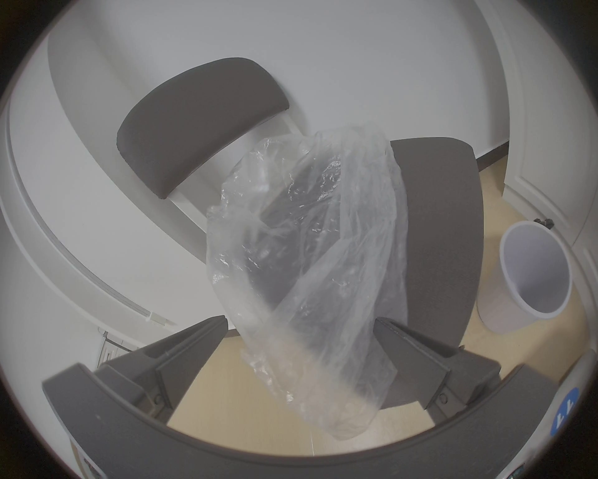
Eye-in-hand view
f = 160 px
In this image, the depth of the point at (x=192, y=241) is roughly 35.5cm.
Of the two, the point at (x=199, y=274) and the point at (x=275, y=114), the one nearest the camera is the point at (x=275, y=114).
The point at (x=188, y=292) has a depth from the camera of 44.6cm.
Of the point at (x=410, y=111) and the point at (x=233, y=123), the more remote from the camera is the point at (x=410, y=111).
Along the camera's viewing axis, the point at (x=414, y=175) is 17.7cm out.
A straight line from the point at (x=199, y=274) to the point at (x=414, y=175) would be 51.0cm long.
